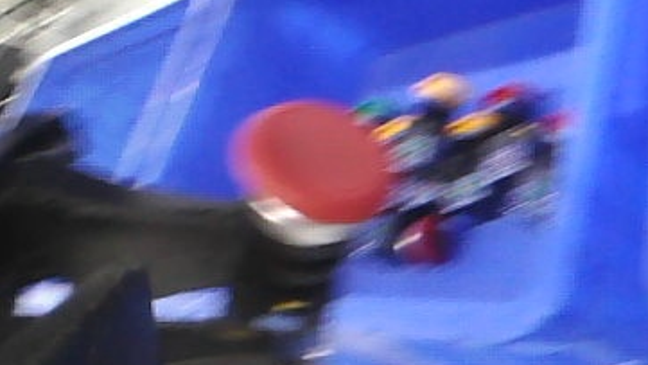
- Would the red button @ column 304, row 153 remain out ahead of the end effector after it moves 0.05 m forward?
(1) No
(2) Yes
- (2) Yes
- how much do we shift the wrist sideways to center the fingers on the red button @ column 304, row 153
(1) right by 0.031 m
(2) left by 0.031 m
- (2) left by 0.031 m
